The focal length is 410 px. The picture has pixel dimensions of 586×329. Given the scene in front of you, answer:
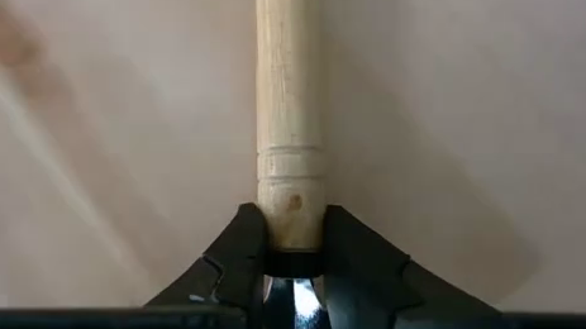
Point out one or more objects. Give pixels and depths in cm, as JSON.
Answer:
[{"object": "wooden handle", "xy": [289, 71], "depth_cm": 9.9}]

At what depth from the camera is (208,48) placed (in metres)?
0.13

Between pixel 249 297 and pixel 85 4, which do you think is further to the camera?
pixel 85 4

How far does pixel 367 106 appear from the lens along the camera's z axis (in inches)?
4.91

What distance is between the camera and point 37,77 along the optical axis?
0.413ft

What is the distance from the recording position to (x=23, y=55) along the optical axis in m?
0.13

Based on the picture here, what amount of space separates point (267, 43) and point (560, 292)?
10.4 cm

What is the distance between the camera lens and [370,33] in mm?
128

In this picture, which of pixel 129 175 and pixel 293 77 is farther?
pixel 129 175

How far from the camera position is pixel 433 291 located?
0.07m

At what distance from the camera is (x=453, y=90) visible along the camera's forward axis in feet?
0.41

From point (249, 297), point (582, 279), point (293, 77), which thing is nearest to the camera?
point (249, 297)

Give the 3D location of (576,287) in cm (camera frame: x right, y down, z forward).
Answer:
(7.7, 3.4, 11.9)

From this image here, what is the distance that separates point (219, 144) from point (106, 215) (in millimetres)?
41

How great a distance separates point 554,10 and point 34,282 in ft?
0.58

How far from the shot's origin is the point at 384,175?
123mm

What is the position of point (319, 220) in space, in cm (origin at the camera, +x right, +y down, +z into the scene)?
(0.6, 1.3, 9.9)

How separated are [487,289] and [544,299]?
0.049 feet
